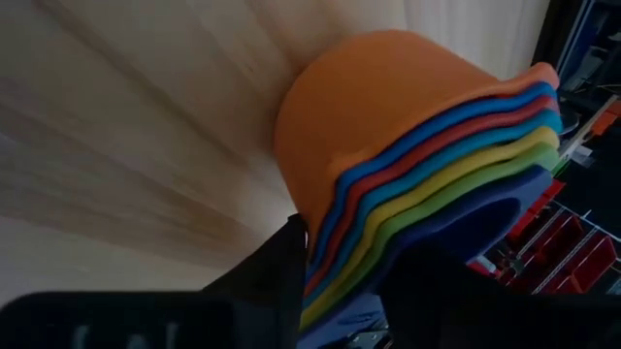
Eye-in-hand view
Looking at this photo, would you say the spot at pixel 584,15 is nearer to the camera than the spot at pixel 350,192?
no
Looking at this photo, would you say the spot at pixel 261,46 is nearer to the camera than the spot at pixel 456,112?
no
Looking at this photo, would you say the spot at pixel 498,127 is nearer to the camera than the spot at pixel 516,247?
yes
